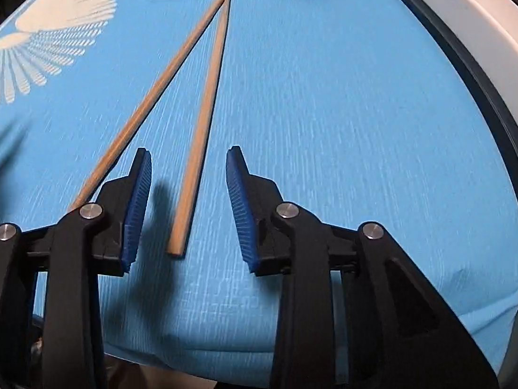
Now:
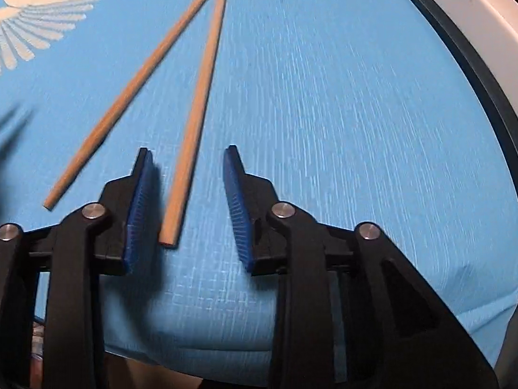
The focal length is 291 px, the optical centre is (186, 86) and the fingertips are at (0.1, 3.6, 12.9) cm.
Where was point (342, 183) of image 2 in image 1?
[338, 195]
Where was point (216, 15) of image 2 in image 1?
[219, 37]
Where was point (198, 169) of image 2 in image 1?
[203, 184]
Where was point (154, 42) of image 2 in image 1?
[161, 66]
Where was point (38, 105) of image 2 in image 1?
[53, 128]
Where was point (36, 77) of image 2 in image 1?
[49, 101]
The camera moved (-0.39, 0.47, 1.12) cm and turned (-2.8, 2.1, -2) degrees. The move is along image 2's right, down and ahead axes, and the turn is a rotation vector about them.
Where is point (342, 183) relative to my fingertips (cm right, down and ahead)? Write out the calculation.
Same point in image 1: (338, 195)
Lens distortion: noticeable, but triangulation still works here
With the camera's turn undone = (338, 195) rotated by (2.8, -2.1, 2) degrees = (319, 182)
Parallax in x = 319 - 342 = -23 px
Pixels from centre = 319 - 186 = 133 px
Depth = (focal length * move right - pixels from centre * move ahead) / parallax = (291 * (-0.39) - 133 * 1.12) / (-23) = (-113.49 - 148.96) / (-23) = -262.45 / (-23) = 11.4 cm
Right of the camera ≈ 7.1 cm
Down from the camera ≈ 4.4 cm
From the fingertips = (right, down, depth) - fingertips = (7.1, 4.4, 11.4) - (0.1, 3.6, 12.9) = (7.0, 0.8, -1.5) cm
If I closed now, would that point be between the fingertips? no
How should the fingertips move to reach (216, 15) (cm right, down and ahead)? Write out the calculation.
Same point in image 1: (219, 37)
Lens distortion: small
With the camera's turn undone = (219, 37) rotated by (2.8, -2.1, 2) degrees = (210, 23)
Parallax in y = 23 - 15 = 8 px, too small to triangulate
Estimated depth ≈ 21.8 cm
Right of the camera = (x - centre x) * depth / focal length = (216 - 186) * 21.8 / 291 = 2.2 cm
Down from the camera = (y - centre y) * depth / focal length = (15 - 86) * 21.8 / 291 = -5.3 cm
From the fingertips = (right, down, depth) - fingertips = (2.2, -5.3, 21.8) - (0.1, 3.6, 12.9) = (2.1, -8.9, 8.9) cm
If I closed now, would that point be between the fingertips? no
